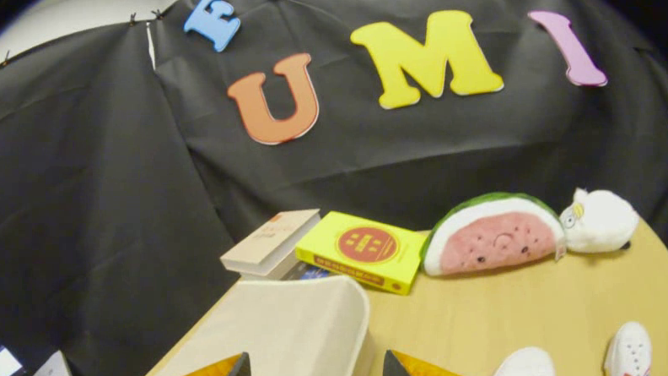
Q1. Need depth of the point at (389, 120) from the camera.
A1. 73.7 cm

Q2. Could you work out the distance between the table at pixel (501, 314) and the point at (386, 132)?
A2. 59.3 cm

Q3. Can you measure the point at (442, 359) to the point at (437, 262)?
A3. 22.2 cm

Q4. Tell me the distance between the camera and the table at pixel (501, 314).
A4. 32.4 cm

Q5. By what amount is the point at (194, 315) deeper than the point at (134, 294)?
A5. 13.8 cm

